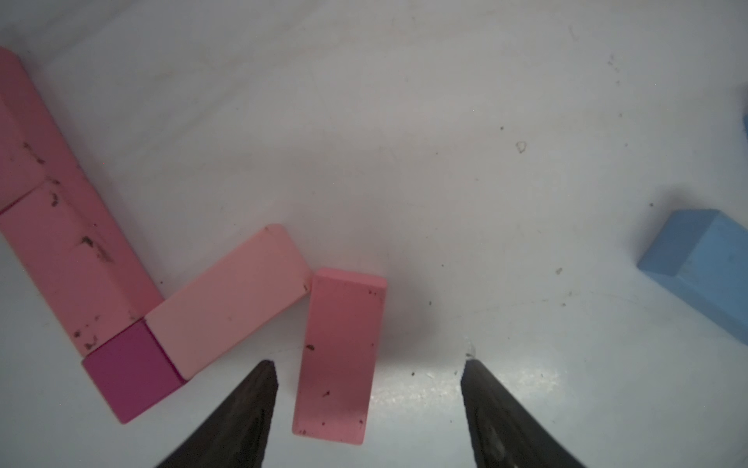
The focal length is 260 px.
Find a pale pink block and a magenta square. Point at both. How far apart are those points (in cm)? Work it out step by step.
Pale pink block: at (231, 299), depth ≈ 10.1 cm
Magenta square: at (133, 369), depth ≈ 10.2 cm
Difference across the image ≈ 4.7 cm
Depth difference = 10.2 − 10.1 = 0.1 cm
Distance = √(difference across the image² + depth difference²) = √(4.7² + 0.1²) = 4.7 cm
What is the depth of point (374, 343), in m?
0.098
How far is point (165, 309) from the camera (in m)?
0.101
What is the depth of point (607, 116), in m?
0.108
